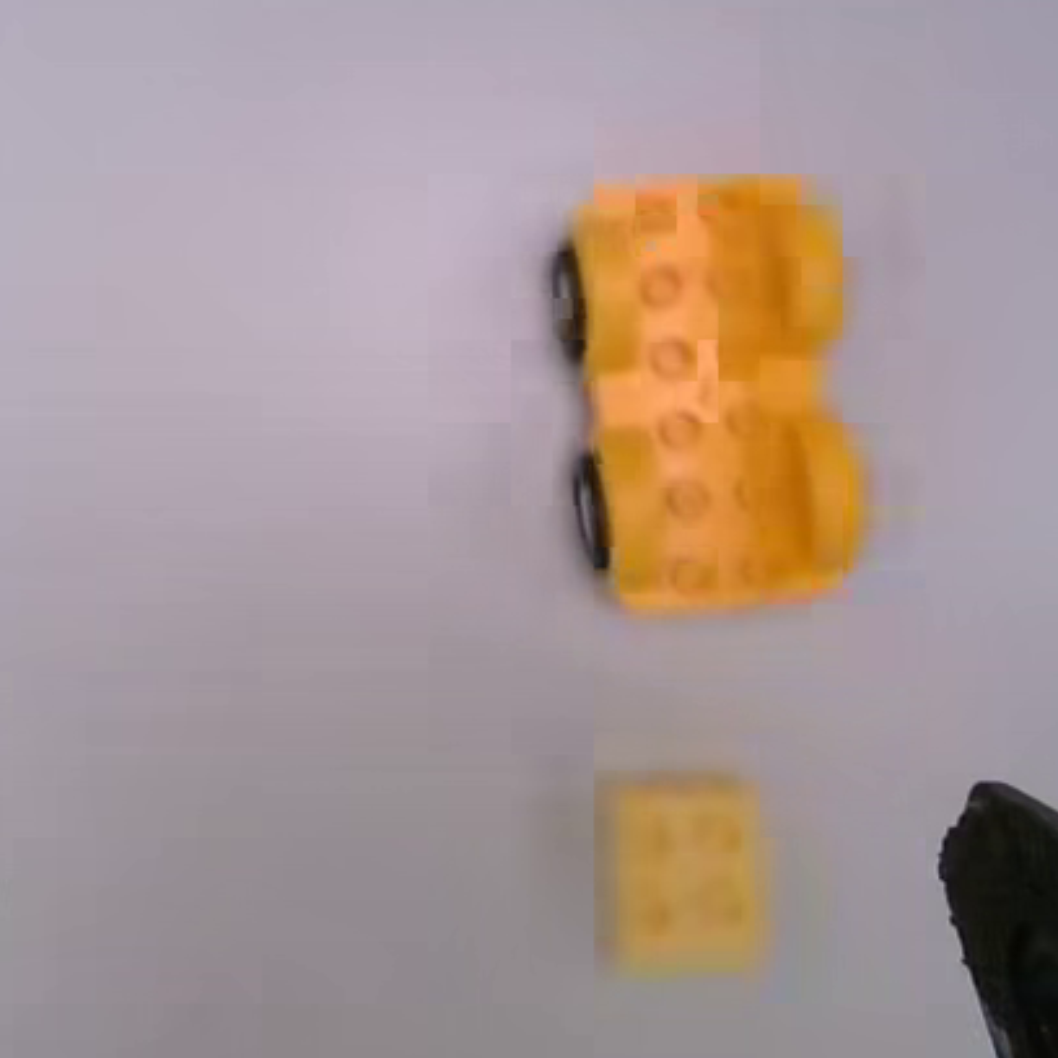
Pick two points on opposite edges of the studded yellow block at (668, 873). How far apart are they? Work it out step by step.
True size ~ 3.6 cm
Edges: (602, 873), (766, 873)
Size in pixels = 766 - 602 = 164 px
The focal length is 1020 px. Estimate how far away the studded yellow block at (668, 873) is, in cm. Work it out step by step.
Distance from the camera = focal length * true size / size in pixels = 1020 * 3.6 / 164 = 22.4 cm
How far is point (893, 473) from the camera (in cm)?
24.5
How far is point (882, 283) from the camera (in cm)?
24.4
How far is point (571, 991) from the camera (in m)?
0.243
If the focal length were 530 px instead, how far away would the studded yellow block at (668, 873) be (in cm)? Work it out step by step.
Distance from the camera = focal length * true size / size in pixels = 530 * 3.6 / 164 = 11.6 cm
